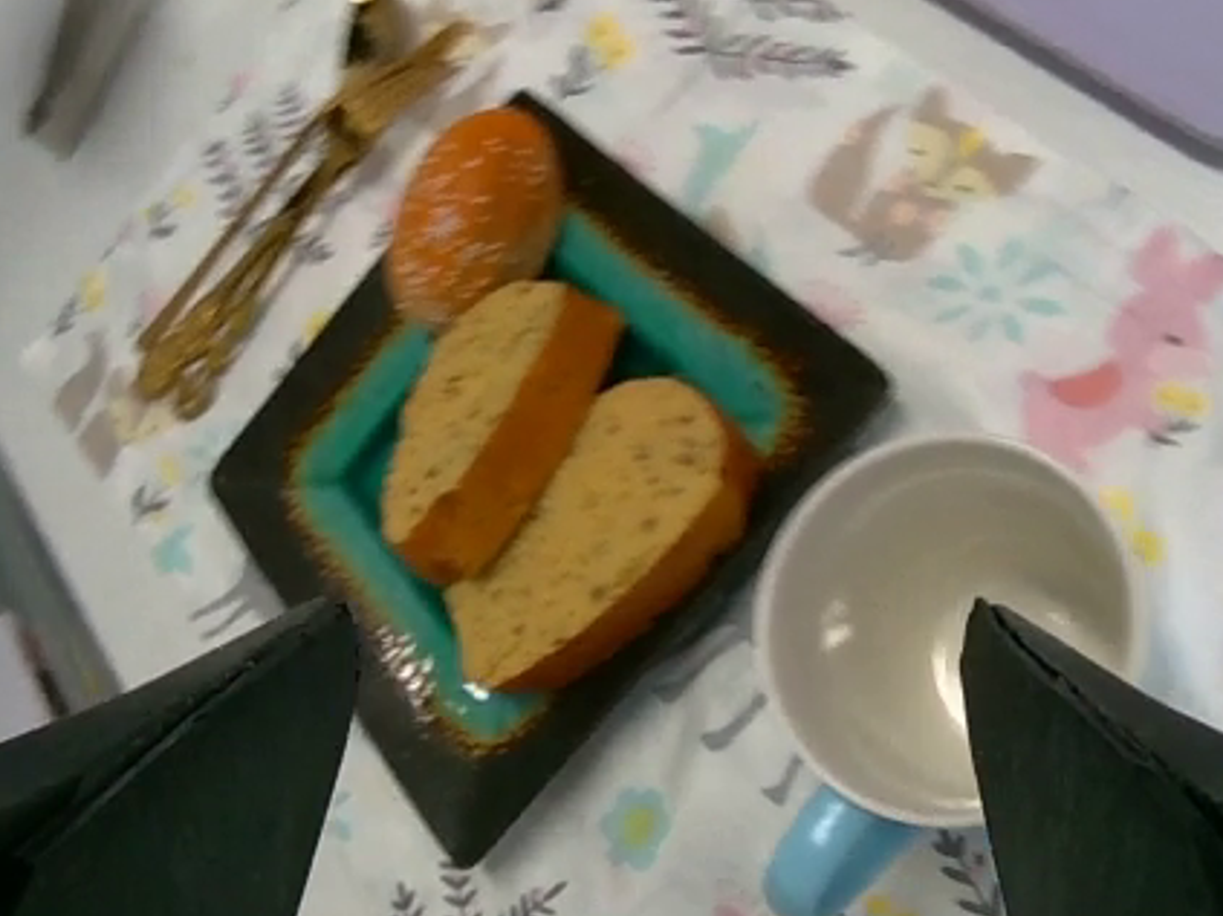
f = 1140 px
In camera coordinates, the orange bun has a depth of 39.2 centimetres.
The breadth of the orange bun is about 5.4 centimetres.
From the cup located at (x=926, y=527) to the orange bun located at (x=484, y=197) it is 21.4 centimetres.
Judging from the image, the orange bun is about 8.0 centimetres long.
Along the camera's viewing axis, the cup is 26.0 centimetres out.
